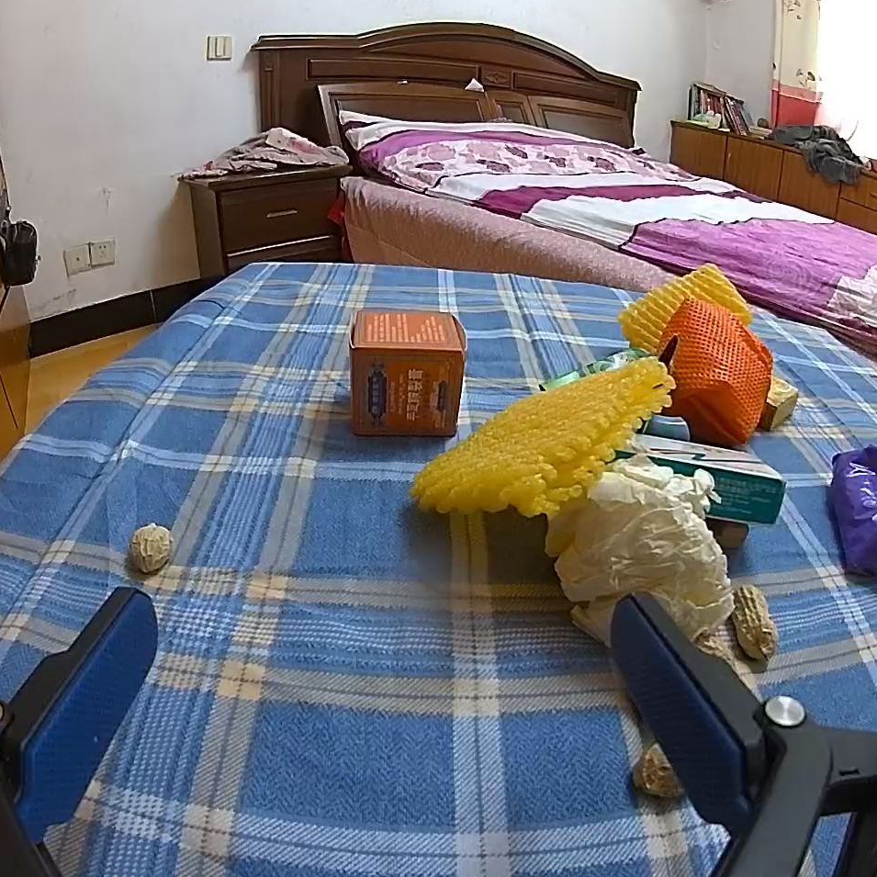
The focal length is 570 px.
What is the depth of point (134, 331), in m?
1.822
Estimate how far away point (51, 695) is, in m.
0.068
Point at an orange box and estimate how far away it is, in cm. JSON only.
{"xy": [406, 359], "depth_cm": 23.7}
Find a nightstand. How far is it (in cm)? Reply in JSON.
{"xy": [274, 214], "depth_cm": 159.4}
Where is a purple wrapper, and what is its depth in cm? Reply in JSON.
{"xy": [865, 554], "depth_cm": 16.6}
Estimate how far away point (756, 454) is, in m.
0.247
